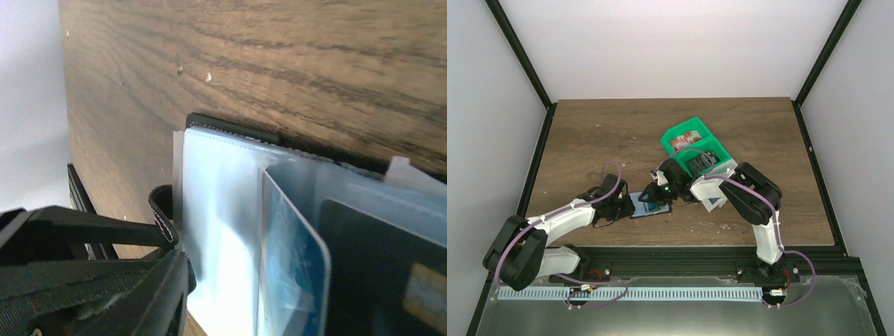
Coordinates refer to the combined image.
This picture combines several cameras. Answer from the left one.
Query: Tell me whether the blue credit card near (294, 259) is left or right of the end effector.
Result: right
